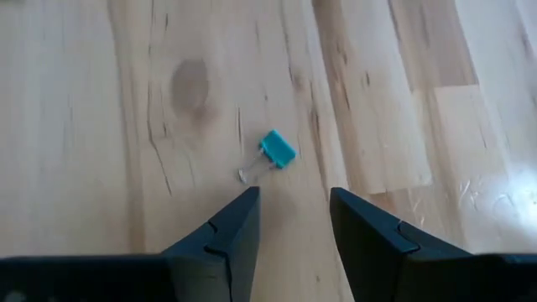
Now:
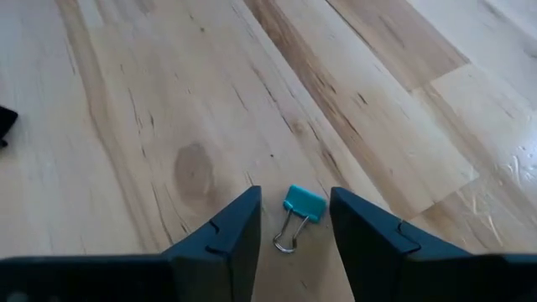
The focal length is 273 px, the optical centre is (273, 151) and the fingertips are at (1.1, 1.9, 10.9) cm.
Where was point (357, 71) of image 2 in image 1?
[374, 51]
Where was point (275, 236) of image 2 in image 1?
[242, 167]
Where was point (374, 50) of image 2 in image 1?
[399, 37]
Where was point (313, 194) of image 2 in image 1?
[288, 145]
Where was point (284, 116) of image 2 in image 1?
[291, 65]
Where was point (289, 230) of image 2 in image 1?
[257, 167]
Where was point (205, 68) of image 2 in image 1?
out of view
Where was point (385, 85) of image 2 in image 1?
[394, 74]
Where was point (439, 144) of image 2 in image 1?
[413, 145]
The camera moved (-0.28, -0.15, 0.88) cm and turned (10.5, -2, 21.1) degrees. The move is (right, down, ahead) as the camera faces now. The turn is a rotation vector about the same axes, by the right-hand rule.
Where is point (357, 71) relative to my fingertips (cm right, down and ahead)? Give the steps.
In image 1: (374, 51)
Lens distortion: small, but the point shifts too little to triangulate reliably
Depth ≈ 14.1 cm
Right of the camera = (x - centre x) × depth / focal length = (357 - 273) × 14.1 / 273 = 4.3 cm
Down from the camera = (y - centre y) × depth / focal length = (71 - 151) × 14.1 / 273 = -4.1 cm
From the fingertips = (right, down, depth) - fingertips = (4.3, -4.1, 14.1) - (1.1, 1.9, 10.9) = (3.2, -6.0, 3.2) cm
Between the fingers? no
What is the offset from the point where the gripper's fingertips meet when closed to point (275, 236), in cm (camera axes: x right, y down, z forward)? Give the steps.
In image 1: (242, 167)
Lens distortion: small
With the camera's turn undone = (242, 167) rotated by (-10.5, 2, -21.1) degrees = (268, 226)
Disparity in y = 226 - 236 = -10 px
Pixels from centre = 226 - 151 = 75 px
Depth = (focal length × move down - pixels from centre × move ahead) / disparity = (273 × (-0.15) - 75 × 0.88) / (-10) = (-40.95 - 66) / (-10) = -106.95 / (-10) = 10.7 cm
Right of the camera = (x - centre x) × depth / focal length = (275 - 273) × 10.7 / 273 = 0.1 cm
Down from the camera = (y - centre y) × depth / focal length = (236 - 151) × 10.7 / 273 = 3.3 cm
From the fingertips = (right, down, depth) - fingertips = (0.1, 3.3, 10.7) - (1.1, 1.9, 10.9) = (-1.0, 1.4, -0.2) cm
Between the fingers? maybe
